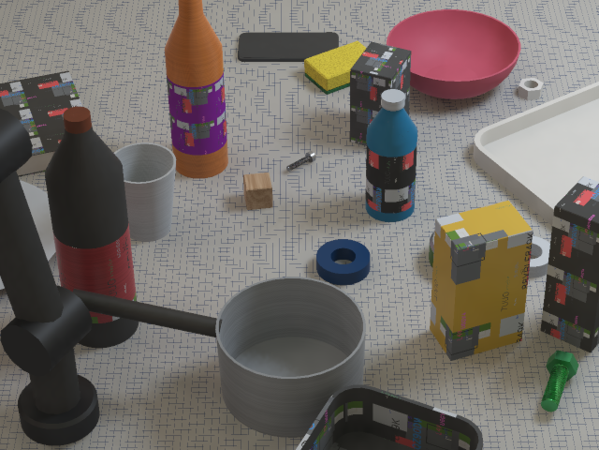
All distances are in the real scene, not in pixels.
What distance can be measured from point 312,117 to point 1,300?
0.551 m

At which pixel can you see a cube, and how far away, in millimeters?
[257,191], 2058 millimeters

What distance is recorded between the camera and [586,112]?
2.237 m

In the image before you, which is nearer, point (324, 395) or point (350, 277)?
point (324, 395)

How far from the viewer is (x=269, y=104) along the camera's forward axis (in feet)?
7.443

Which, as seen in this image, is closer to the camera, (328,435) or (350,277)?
(328,435)

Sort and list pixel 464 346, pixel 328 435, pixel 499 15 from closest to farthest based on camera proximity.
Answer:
1. pixel 328 435
2. pixel 464 346
3. pixel 499 15

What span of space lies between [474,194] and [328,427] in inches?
20.14

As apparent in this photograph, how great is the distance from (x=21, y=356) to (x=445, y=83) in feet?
2.629

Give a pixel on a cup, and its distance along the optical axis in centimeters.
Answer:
(148, 188), 195.9 centimeters

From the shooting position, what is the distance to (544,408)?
177.0 cm

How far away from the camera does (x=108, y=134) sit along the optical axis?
2.216 metres

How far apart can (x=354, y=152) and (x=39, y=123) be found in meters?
0.443

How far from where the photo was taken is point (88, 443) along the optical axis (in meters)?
1.750

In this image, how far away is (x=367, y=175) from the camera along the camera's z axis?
203.2cm

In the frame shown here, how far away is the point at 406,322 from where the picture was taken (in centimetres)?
189.9

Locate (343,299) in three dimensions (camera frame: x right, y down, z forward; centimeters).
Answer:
(5.1, 8.6, 180.6)

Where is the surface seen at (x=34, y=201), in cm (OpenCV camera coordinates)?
(-35.4, -3.2, 207.4)

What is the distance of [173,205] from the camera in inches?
82.12
